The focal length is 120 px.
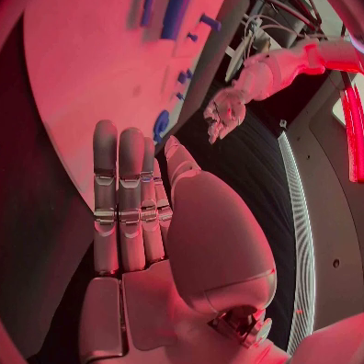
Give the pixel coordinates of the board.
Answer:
(116, 54)

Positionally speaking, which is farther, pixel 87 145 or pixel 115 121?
pixel 115 121

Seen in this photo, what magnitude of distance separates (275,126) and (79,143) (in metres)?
3.530

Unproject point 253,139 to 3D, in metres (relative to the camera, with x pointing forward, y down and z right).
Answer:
(1.721, -0.546, 1.120)

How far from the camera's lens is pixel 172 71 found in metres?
0.225

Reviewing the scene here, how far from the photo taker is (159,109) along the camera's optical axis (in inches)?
11.29

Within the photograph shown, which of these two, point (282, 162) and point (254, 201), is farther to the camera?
point (282, 162)

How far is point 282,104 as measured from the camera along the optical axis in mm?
2101

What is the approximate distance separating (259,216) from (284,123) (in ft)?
8.418

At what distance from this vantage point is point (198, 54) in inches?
10.77

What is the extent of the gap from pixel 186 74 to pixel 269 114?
10.345ft

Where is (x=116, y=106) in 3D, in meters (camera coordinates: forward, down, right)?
(0.147, -0.085, -0.092)

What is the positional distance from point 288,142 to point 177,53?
3249 millimetres

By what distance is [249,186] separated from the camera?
1.206m

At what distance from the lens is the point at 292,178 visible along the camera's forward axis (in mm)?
1781

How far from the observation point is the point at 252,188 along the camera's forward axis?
47.52 inches

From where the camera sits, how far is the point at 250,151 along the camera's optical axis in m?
1.510

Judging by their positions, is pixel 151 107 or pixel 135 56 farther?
pixel 151 107
